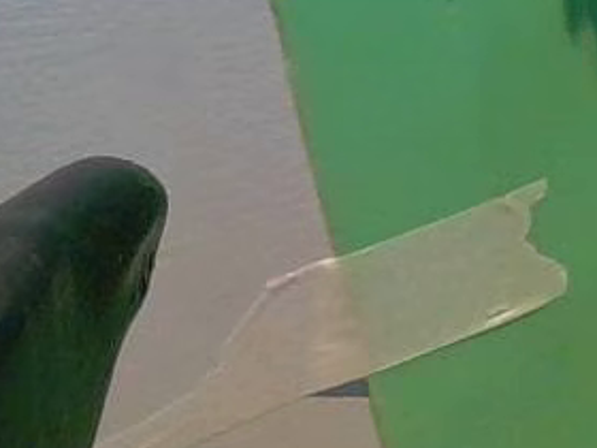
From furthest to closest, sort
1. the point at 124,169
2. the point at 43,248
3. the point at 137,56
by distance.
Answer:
1. the point at 137,56
2. the point at 124,169
3. the point at 43,248

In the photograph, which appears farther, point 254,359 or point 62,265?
point 254,359

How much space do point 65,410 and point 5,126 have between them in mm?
160

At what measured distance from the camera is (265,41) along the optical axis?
0.760 ft

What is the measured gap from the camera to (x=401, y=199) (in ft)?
0.86

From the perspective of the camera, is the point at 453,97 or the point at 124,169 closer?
the point at 124,169

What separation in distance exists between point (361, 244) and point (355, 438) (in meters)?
0.07

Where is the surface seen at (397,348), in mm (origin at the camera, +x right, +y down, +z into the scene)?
(33, 40, 288)

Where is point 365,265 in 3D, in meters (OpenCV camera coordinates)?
(0.021, 0.012, 0.271)

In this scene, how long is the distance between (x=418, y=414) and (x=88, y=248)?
0.777 ft

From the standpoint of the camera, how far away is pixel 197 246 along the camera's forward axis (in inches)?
9.99

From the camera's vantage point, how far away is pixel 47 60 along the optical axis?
8.68 inches

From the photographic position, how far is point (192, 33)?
22.6cm

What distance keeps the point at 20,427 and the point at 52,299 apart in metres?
0.01

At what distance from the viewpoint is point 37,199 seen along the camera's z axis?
8.5 centimetres

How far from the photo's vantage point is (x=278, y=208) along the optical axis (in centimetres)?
25.5

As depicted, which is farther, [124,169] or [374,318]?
[374,318]

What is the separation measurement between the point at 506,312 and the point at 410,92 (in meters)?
0.09

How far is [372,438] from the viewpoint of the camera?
0.991 ft

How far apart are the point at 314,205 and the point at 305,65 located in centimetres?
4.3

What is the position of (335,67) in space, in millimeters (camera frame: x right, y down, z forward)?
(10, -44, 239)

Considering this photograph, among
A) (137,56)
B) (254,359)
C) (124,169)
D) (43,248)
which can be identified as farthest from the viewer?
(254,359)

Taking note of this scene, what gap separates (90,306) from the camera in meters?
0.08
